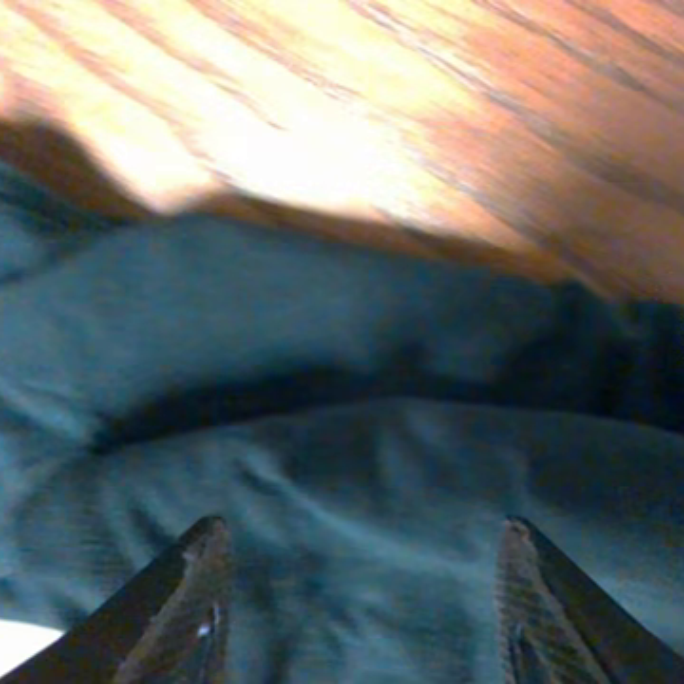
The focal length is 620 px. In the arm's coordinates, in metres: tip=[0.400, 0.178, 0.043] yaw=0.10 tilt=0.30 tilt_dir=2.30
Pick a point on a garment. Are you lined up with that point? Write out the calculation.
Garment: pixel (61, 380)
Where the gripper would land: (391, 478)
Error right in the picture ~ -0.079 m
Error up in the picture ~ 0.014 m
Picture right, in the arm's axes = (cos(yaw), sin(yaw)) = (cos(0.10), sin(0.10)) = (0.995, 0.100)
Picture up, in the arm's axes = (-sin(yaw), cos(yaw)) = (-0.100, 0.995)
Move = error right * picture right + error up * picture up = -0.079 * (0.995, 0.100) + 0.014 * (-0.100, 0.995) = (-0.080, 0.006) m
Target = tip + move = (0.400, 0.178) + (-0.080, 0.006) = (0.320, 0.184) m
Length of the move = sqrt((-0.080)**2 + 0.006**2) = 0.080 m
Lined up (within 0.02 m)? 0.080 >= 0.02, so no
